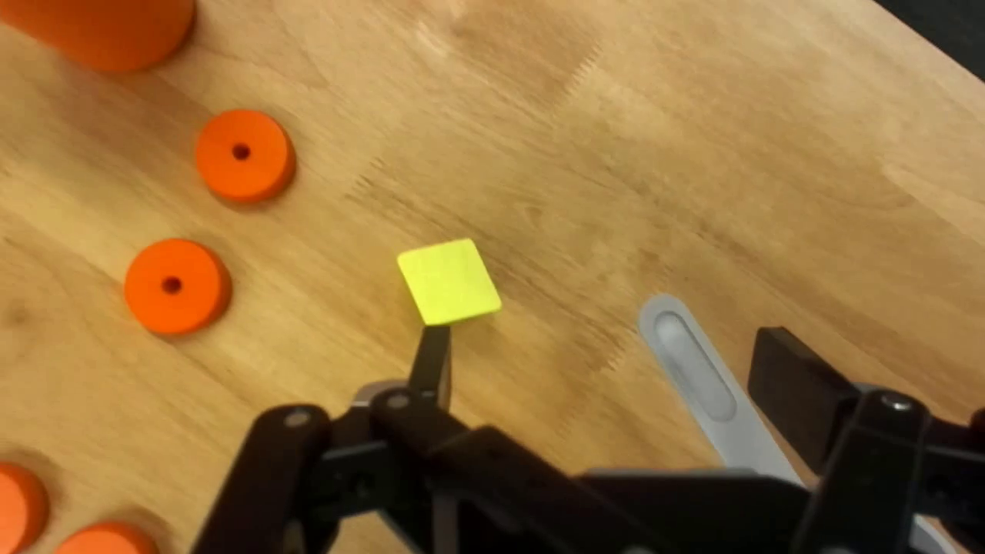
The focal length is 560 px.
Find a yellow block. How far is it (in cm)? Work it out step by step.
Location: (442, 268)
Endpoints: (433, 245), (465, 318)
Size in pixels = sqrt((465 - 433)^2 + (318 - 245)^2) = 80 px
Physical size ≈ 2.9 cm
Depth = focal length * physical size / size in pixels = 560 * 2.9 / 80 = 20.3 cm
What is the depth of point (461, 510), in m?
0.097
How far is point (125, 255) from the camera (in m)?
0.225
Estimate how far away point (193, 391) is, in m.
0.224
